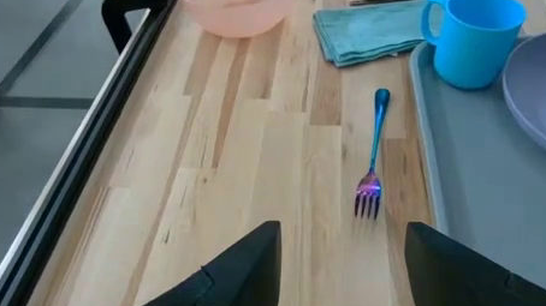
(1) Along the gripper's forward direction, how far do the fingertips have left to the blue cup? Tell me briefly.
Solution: Looking down the gripper's axis, the fingertips are behind the blue cup by 0.358 m.
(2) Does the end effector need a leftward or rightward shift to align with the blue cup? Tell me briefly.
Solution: To bring the tool in line with the blue cup, nudge it right.
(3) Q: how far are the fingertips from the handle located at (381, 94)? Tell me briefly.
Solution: The separation between the fingertips and the handle located at (381, 94) measures 0.401 m.
